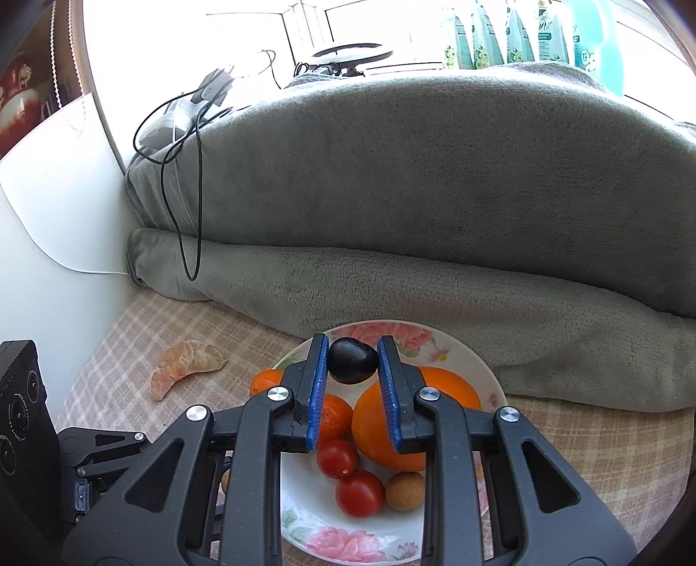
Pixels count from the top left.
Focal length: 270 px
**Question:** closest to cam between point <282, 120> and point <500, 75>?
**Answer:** Point <500, 75> is nearer the lens.

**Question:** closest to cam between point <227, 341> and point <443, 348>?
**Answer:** Point <443, 348> is nearer the lens.

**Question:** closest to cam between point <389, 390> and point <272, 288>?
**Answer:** Point <389, 390> is nearer the lens.

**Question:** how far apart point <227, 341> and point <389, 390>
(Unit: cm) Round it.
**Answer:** ~24 cm

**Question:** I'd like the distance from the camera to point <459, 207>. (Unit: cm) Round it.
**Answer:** The camera is 15 cm from point <459, 207>.

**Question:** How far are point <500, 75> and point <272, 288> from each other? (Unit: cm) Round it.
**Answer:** Roughly 23 cm in a straight line.

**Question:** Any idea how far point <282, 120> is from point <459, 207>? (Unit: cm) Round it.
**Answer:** 13 cm or so.

